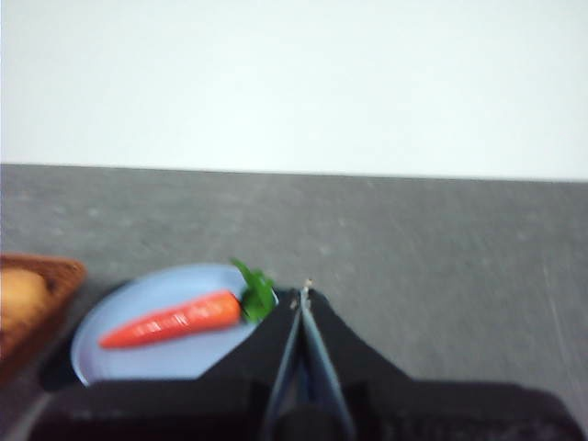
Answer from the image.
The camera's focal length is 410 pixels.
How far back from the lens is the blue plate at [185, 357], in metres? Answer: 0.408 m
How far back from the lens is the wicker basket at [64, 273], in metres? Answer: 0.452 m
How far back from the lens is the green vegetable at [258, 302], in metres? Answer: 0.437 m
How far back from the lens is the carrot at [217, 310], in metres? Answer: 0.417 m
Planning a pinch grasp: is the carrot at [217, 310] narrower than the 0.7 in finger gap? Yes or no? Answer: No
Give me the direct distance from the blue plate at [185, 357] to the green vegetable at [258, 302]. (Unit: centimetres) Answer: 8.9 cm
